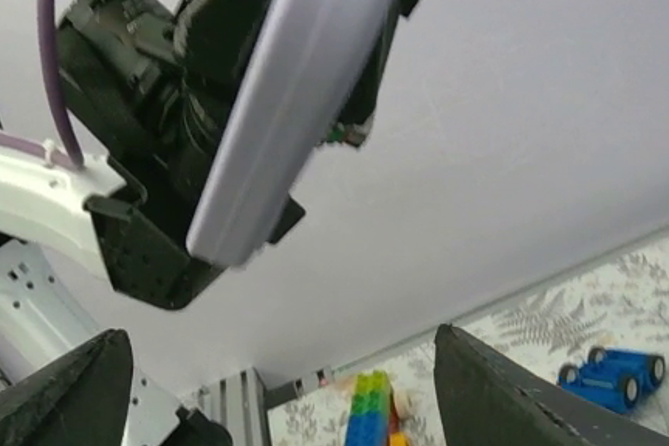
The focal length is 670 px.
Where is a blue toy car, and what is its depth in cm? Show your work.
Pixel: (617, 377)
Edges: (558, 373), (658, 386)
Size in the image = sqrt((658 - 558)**2 + (386 - 373)**2) = 101 px
Actual size ~ 8.0 cm
Depth = focal length * actual size / size in the image = 670 * 8.0 / 101 = 53.1 cm
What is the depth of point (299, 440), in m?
0.707
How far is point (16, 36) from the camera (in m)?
0.713
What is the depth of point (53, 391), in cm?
10.5
